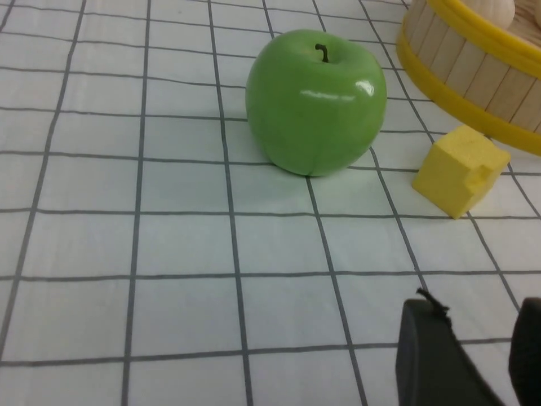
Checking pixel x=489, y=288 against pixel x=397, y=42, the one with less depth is pixel x=489, y=288.
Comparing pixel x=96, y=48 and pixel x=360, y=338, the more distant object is pixel x=96, y=48.
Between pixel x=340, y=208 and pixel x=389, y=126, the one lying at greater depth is pixel x=389, y=126.
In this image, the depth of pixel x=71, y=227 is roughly 9.9 inches.
